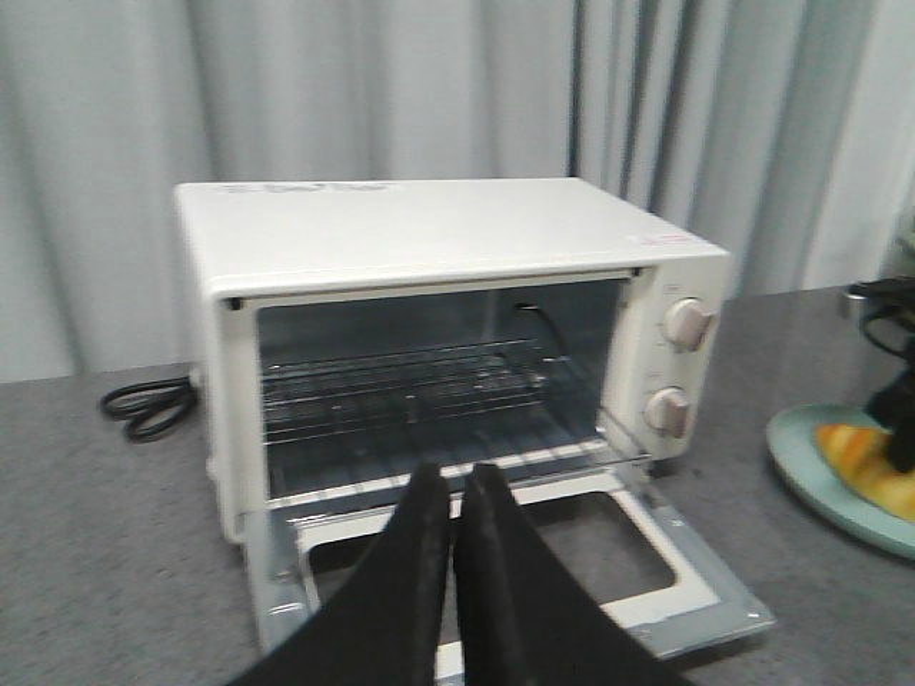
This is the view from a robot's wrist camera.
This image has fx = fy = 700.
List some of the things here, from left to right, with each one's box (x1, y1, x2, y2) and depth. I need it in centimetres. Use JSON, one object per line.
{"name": "gray curtain", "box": [0, 0, 915, 380], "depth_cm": 87.9}
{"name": "black power cord", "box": [99, 376, 199, 443], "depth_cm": 59.2}
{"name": "white toaster oven", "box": [177, 179, 772, 656], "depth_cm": 60.8}
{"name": "green plate", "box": [766, 404, 915, 559], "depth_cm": 60.9}
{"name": "yellow food item", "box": [815, 424, 915, 522], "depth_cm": 59.4}

